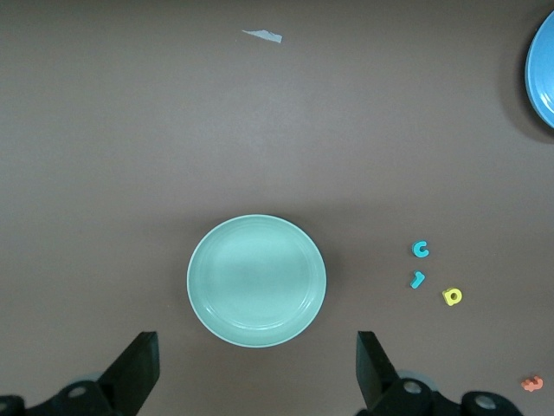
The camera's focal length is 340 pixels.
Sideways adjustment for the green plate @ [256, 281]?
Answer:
24 mm to the left
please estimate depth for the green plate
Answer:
498 mm
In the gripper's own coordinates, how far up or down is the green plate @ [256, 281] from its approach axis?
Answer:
70 mm down
